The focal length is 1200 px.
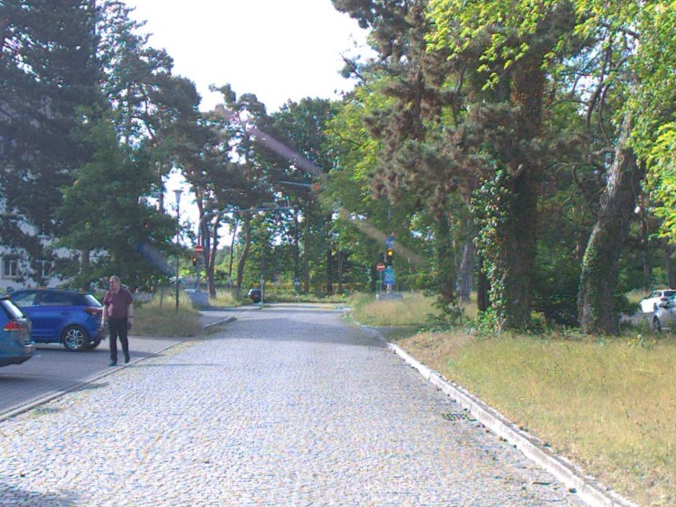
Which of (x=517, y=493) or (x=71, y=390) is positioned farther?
(x=71, y=390)

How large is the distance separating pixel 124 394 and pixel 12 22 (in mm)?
32997

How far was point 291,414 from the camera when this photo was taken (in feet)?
49.3

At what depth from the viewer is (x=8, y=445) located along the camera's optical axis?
12.1 meters

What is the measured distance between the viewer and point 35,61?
4876cm

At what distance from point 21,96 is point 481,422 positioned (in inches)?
1385

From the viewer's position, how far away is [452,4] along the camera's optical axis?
48.9 feet

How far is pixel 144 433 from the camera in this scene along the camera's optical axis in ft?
42.8

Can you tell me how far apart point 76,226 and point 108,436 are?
3095 cm

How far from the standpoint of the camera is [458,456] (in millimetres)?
11549

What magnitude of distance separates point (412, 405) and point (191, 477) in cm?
746

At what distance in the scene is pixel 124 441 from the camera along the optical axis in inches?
482

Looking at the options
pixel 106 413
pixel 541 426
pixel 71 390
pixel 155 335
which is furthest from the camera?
pixel 155 335

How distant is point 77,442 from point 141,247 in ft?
96.6

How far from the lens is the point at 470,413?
1617 centimetres

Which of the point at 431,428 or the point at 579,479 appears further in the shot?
the point at 431,428

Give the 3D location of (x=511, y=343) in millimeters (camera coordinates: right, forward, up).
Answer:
(3151, 21828, -1558)

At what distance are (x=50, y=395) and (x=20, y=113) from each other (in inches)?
1357

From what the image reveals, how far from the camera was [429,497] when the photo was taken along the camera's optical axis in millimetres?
9105

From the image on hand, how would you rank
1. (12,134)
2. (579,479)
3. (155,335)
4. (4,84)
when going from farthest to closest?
(12,134), (4,84), (155,335), (579,479)

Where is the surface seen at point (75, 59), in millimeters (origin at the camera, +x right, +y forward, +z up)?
(-10978, 50051, 7739)

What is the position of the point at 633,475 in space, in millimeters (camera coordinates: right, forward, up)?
(2291, 9310, -1643)
